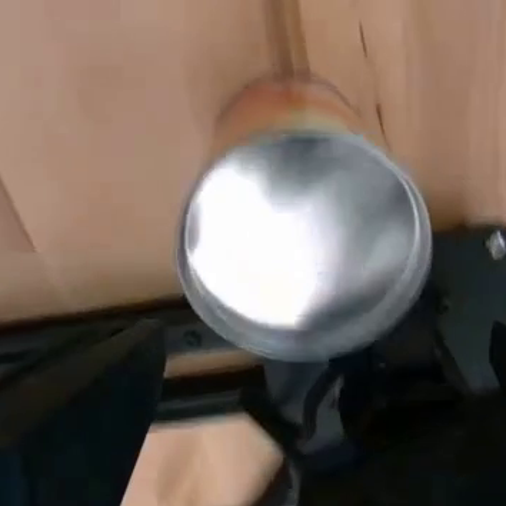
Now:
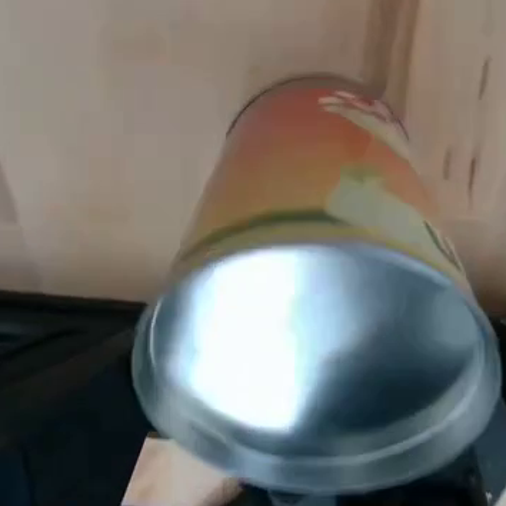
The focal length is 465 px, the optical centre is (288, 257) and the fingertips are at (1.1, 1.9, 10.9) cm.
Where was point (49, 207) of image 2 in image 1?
[57, 228]
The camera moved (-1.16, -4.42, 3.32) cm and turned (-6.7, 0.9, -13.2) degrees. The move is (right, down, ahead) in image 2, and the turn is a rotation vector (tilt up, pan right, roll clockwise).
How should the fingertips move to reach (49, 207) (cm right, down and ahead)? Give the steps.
Match in image 1: (57, 228)
Lens distortion: small
Without the rotation = (57, 228) rotated by (6.7, -0.9, 13.2) degrees = (62, 118)
Shift in y = 118 - 207 = -89 px
Pixels from centre = 118 - 257 = -139 px
Depth = (focal length * move down - pixels from centre * move ahead) / shift = (465 * (-4.42) - (-139) * 3.32) / (-89) = (-2055.3 - (-461.48)) / (-89) = -1593.82 / (-89) = 17.9 cm
Right of the camera = (x - centre x) * depth / focal length = (49 - 288) * 17.9 / 465 = -9.2 cm
Down from the camera = (y - centre y) * depth / focal length = (207 - 257) * 17.9 / 465 = -1.9 cm
Offset = (right, down, depth) - fingertips = (-9.2, -1.9, 17.9) - (1.1, 1.9, 10.9) = (-10.3, -3.8, 7.0) cm
Is that point where the fingertips would close? no
